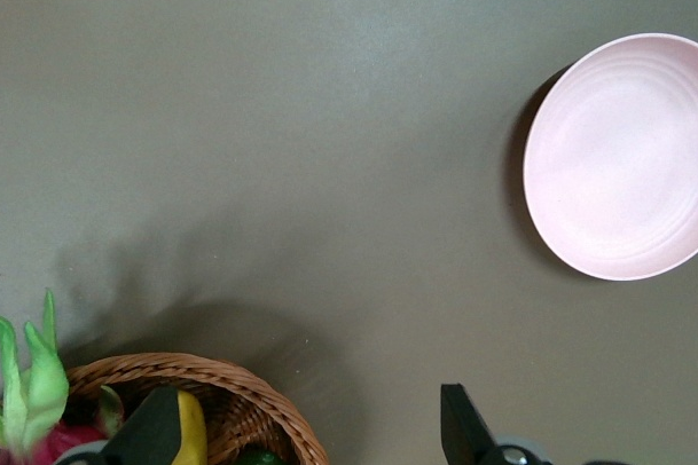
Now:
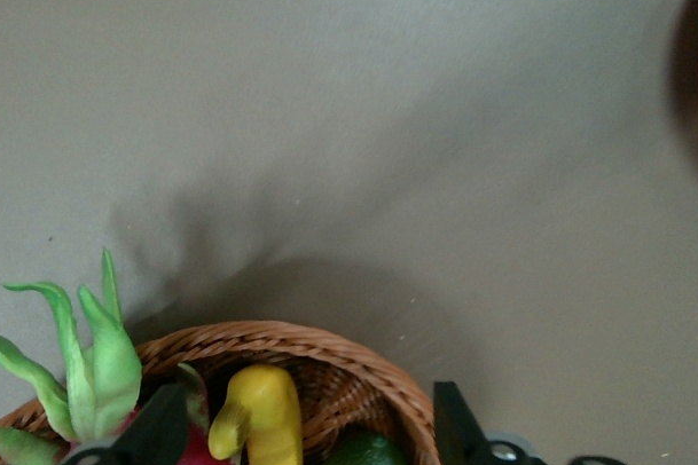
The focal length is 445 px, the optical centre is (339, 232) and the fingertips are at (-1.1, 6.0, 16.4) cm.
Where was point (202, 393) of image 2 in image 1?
[119, 412]
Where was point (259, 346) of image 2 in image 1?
[169, 373]
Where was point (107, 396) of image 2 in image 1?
[37, 410]
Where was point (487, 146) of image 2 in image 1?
[369, 221]
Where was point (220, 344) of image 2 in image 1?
[138, 370]
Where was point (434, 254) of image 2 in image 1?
[326, 305]
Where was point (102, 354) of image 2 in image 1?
[38, 375]
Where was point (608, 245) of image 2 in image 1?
[461, 302]
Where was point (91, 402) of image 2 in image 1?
[22, 415]
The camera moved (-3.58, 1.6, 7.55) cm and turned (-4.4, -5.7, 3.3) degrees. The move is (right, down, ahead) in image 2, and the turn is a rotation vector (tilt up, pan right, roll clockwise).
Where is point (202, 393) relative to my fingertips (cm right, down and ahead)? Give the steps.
In image 1: (119, 412)
Lens distortion: small, but the shift is too small to rely on once the turn is undone
Depth by eye ≈ 25.0 cm
Right of the camera = (x − centre x) × depth ÷ focal length = (202 − 339) × 25.0 ÷ 445 = -7.7 cm
Down from the camera = (y − centre y) × depth ÷ focal length = (393 − 232) × 25.0 ÷ 445 = 9.0 cm
From the fingertips = (right, down, depth) − fingertips = (-7.7, 9.0, 25.0) − (-1.1, 6.0, 16.4) = (-6.6, 3.0, 8.6) cm
Between the fingers? no
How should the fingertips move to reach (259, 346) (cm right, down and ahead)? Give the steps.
In image 1: (169, 373)
Lens distortion: small
With the camera's turn undone = (169, 373) rotated by (4.4, 5.7, -3.3) degrees = (228, 340)
Shift in x = 228 − 259 = -31 px
Pixels from centre = 228 − 339 = -111 px
Depth = (focal length × move right − pixels from centre × move ahead) ÷ shift = (445 × (-3.58) − (-111) × 7.55) ÷ (-31) = (-1593.1 − (-838.05)) ÷ (-31) = -755.05 ÷ (-31) = 24.4 cm
Right of the camera = (x − centre x) × depth ÷ focal length = (259 − 339) × 24.4 ÷ 445 = -4.4 cm
Down from the camera = (y − centre y) × depth ÷ focal length = (346 − 232) × 24.4 ÷ 445 = 6.3 cm
From the fingertips = (right, down, depth) − fingertips = (-4.4, 6.3, 24.4) − (-1.1, 6.0, 16.4) = (-3.3, 0.3, 8.0) cm
Between the fingers? no
